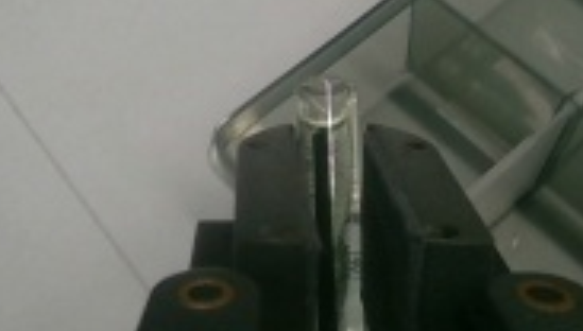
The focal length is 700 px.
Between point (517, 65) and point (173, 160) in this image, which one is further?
point (173, 160)

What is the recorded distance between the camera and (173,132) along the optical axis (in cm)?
20.4

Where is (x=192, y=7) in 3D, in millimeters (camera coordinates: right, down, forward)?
(-32, -52, 225)

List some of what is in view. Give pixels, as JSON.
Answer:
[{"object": "small clear tube", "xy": [326, 109]}]

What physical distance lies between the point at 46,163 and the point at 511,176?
0.130 metres

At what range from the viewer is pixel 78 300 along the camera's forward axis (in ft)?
0.603

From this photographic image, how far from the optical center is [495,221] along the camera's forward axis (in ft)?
0.593

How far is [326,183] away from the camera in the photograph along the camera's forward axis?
0.302 feet

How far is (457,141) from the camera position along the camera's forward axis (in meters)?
0.193

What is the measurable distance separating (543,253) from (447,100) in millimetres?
49

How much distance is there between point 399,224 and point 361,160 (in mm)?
18

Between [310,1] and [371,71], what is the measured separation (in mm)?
47

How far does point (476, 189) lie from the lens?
144mm

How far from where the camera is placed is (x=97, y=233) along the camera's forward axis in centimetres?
19.2

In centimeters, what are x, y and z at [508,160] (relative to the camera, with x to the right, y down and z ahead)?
(4.5, -0.1, 14.5)

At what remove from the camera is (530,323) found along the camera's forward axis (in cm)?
6.8

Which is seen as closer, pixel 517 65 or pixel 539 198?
pixel 517 65

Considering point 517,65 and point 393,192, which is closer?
point 393,192
